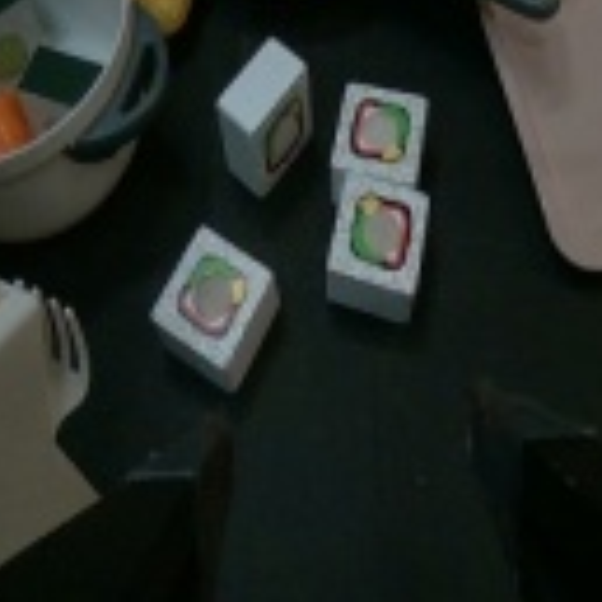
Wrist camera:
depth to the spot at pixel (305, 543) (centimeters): 29.5
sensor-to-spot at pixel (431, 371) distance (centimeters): 31.5
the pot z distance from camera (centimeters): 34.2
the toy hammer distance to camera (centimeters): Not visible.
